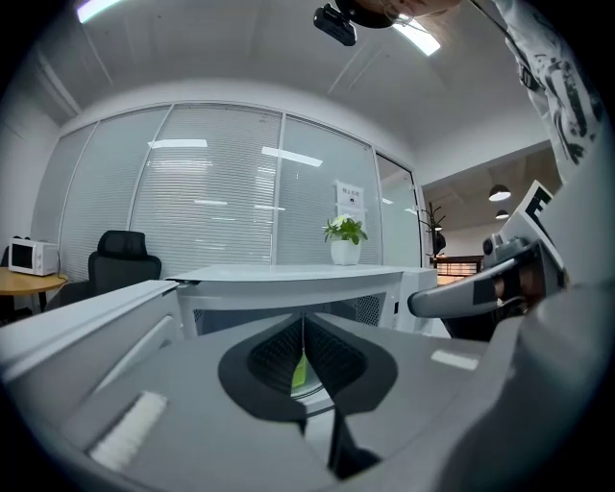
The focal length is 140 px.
### Is pixel (302, 276) nearer the camera than pixel (397, 246), or is it the reverse?
Pixel (302, 276).

### What is the distance between the camera and pixel (288, 279)?
16.6cm.

### Camera-to-pixel (233, 139) range?
91.7cm.

